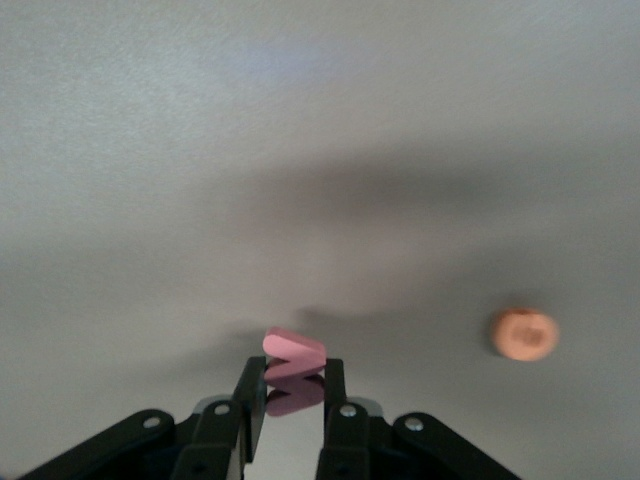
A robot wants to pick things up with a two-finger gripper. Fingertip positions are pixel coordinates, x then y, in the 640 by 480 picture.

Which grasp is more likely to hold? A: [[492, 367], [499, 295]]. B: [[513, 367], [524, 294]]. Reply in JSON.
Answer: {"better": "B", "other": "slips"}

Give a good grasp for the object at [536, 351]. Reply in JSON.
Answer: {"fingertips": [[510, 383], [533, 275]]}

